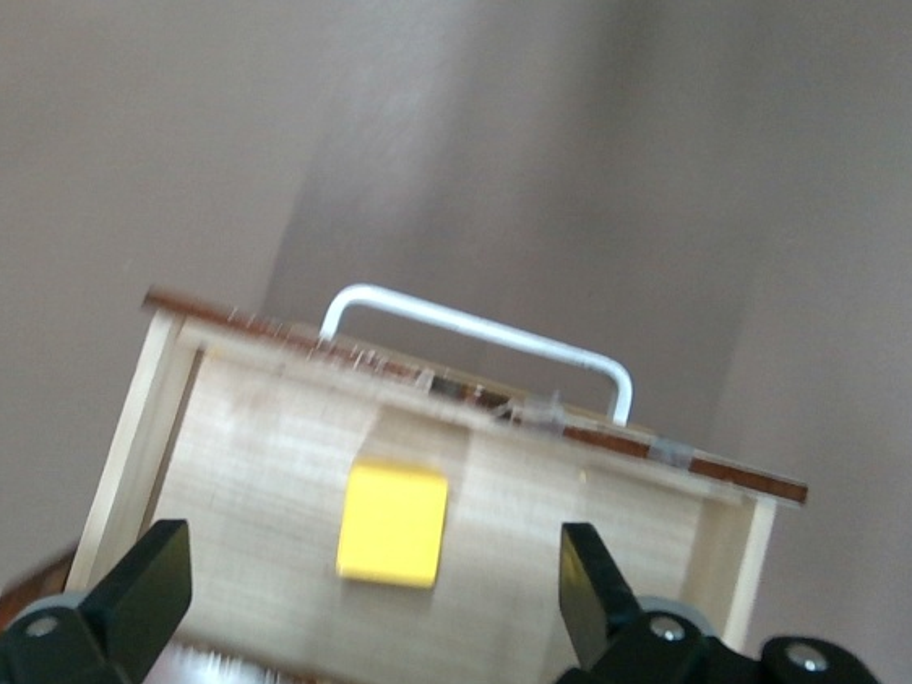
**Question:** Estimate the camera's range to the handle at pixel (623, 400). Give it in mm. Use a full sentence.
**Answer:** Along the camera's viewing axis, the handle at pixel (623, 400) is 353 mm out.

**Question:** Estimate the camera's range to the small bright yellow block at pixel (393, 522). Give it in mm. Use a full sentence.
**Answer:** Along the camera's viewing axis, the small bright yellow block at pixel (393, 522) is 320 mm out.

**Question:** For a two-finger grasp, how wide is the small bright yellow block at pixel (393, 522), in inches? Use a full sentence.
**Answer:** Width-wise, the small bright yellow block at pixel (393, 522) comes in at 2.0 in.

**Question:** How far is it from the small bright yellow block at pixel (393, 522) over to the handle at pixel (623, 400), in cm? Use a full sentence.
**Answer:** Taking depth into account, the small bright yellow block at pixel (393, 522) and the handle at pixel (623, 400) are 14.4 cm apart.

